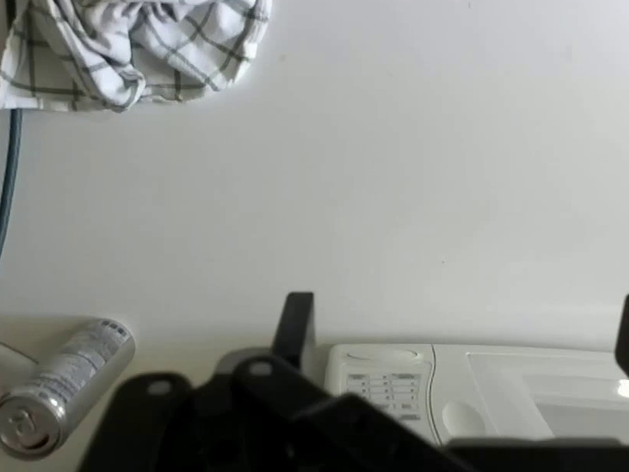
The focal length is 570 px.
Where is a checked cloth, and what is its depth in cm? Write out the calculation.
Pixel: (118, 40)
Opposite edges: (6, 44), (257, 44)
Size in pixels = 257 - 6 = 251 px
Physical size ≈ 19.9 cm
Distance from the camera = focal length · physical size / size in pixels = 570 · 19.9 / 251 = 45.2 cm
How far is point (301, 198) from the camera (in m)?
0.531
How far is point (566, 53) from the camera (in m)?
0.499
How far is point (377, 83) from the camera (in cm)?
50.5
